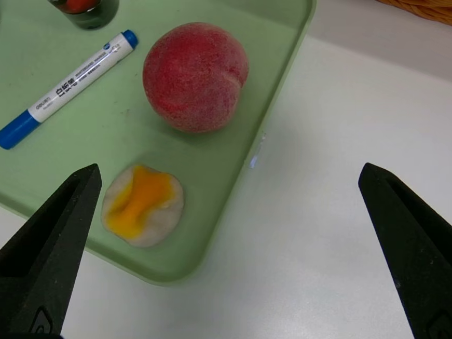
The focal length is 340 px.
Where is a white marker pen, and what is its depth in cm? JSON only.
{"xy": [122, 44], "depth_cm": 27.0}
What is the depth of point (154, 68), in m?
0.211
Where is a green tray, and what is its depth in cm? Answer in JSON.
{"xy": [106, 131], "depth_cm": 28.1}
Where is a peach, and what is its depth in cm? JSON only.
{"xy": [195, 64], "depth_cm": 19.9}
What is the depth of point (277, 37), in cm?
26.7
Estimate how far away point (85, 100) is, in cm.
28.6
